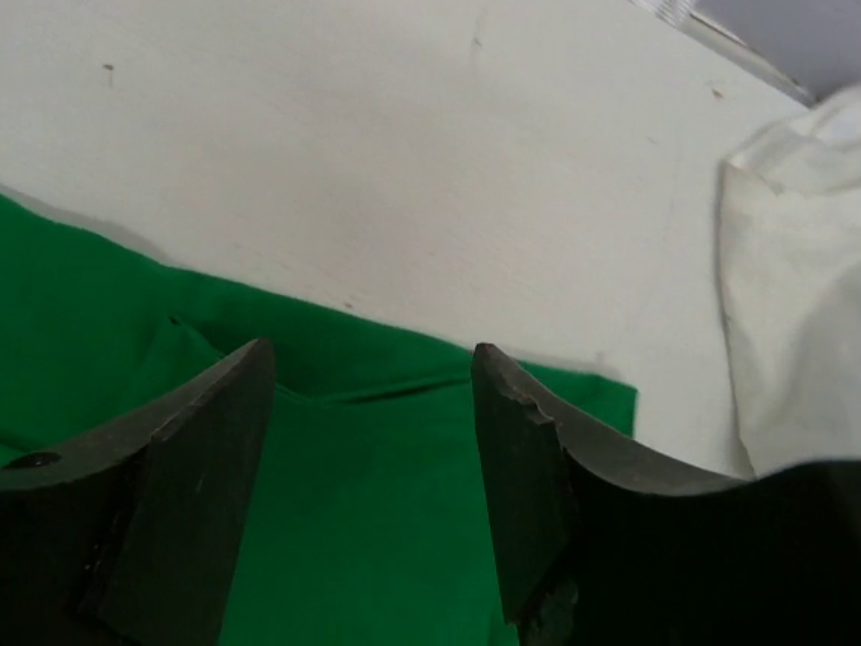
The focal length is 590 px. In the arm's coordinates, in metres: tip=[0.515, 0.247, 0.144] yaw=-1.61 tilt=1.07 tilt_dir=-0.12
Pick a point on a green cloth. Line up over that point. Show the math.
Green cloth: at (52, 329)
Where the gripper would land: (345, 373)
Gap right in the image: about -0.121 m
Gap up in the image: about 0.016 m
Image right, in the arm's axes = (cos(yaw), sin(yaw)) = (cos(-1.61), sin(-1.61)) = (-0.039, -0.999)
Image up, in the arm's axes = (-sin(yaw), cos(yaw)) = (0.999, -0.039)
Move = gap right * image right + gap up * image up = -0.121 * (-0.039, -0.999) + 0.016 * (0.999, -0.039) = (0.021, 0.120) m
New position = tip + move = (0.515, 0.247) + (0.021, 0.120) = (0.536, 0.367) m
Length of the move = sqrt(0.021^2 + 0.120^2) = 0.122 m
Lined up to begin with (within 0.02 m)? 0.122 >= 0.02, so no
